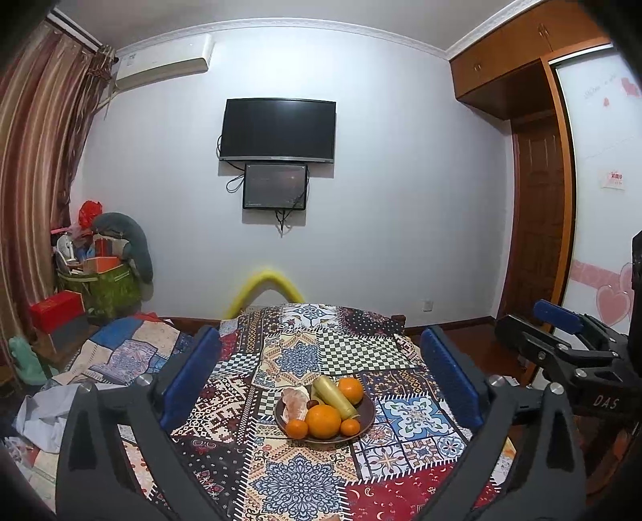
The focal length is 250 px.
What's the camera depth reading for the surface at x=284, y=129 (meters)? 1.38
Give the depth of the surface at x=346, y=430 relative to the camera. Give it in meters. 0.34
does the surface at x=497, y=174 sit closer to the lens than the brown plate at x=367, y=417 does No
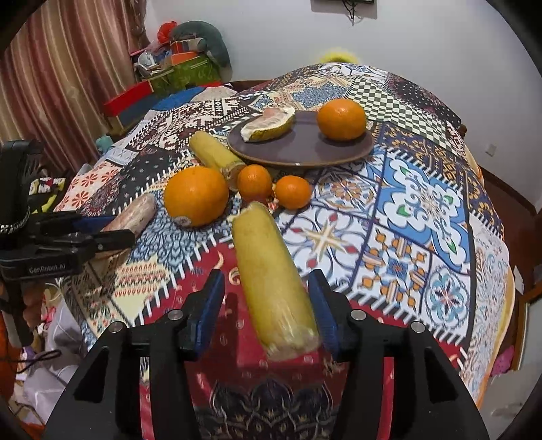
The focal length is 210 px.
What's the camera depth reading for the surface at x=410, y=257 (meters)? 0.15
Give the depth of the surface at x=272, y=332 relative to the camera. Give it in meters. 0.09
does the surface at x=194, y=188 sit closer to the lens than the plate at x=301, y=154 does Yes
